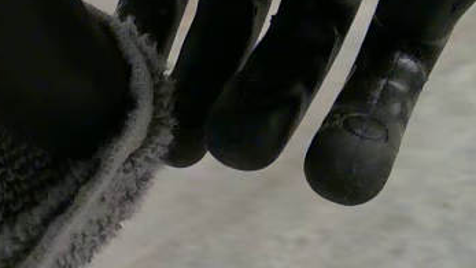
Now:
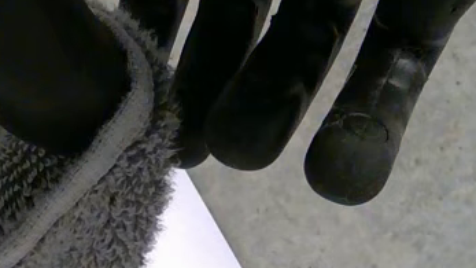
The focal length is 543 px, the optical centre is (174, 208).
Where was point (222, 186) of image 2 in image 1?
out of view
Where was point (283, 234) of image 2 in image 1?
out of view
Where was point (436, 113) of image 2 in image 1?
out of view
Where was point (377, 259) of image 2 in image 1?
out of view
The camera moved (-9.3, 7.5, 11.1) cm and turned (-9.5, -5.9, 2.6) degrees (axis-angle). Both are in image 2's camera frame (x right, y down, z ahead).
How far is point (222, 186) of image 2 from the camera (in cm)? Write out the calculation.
In image 1: out of view, so can't triangulate
Depth by eye ≈ 70.2 cm
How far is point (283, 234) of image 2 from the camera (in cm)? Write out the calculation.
In image 1: out of view, so can't triangulate
Depth by eye ≈ 66.5 cm
